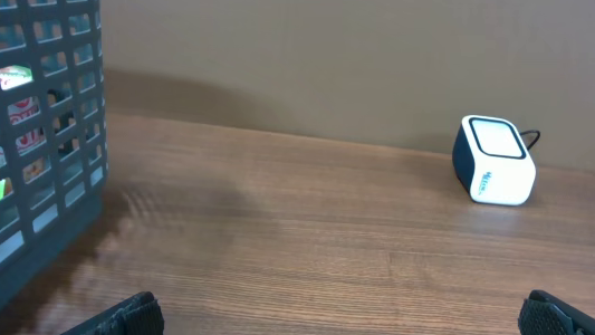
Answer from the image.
**In a straight line, how far is the basket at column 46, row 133 from the fingertips?**
It's 11 inches.

